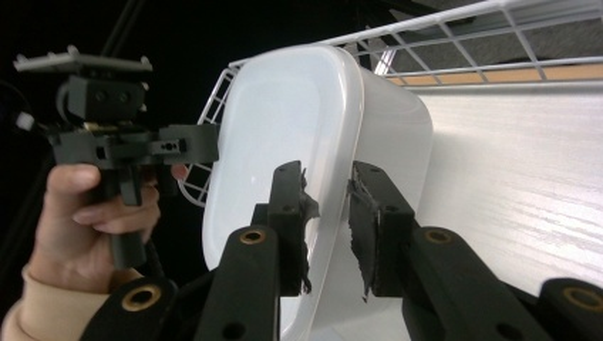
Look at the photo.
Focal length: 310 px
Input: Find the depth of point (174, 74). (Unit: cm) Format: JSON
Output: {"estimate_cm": 72.0}
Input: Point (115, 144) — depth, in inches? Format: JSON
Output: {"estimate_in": 7.5}
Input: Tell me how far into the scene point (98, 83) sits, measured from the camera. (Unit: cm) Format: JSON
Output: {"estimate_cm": 22.2}
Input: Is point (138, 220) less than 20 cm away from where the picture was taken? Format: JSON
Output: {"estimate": false}
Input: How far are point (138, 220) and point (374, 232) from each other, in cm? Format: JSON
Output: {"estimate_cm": 22.0}
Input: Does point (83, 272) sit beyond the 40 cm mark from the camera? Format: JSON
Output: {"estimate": false}
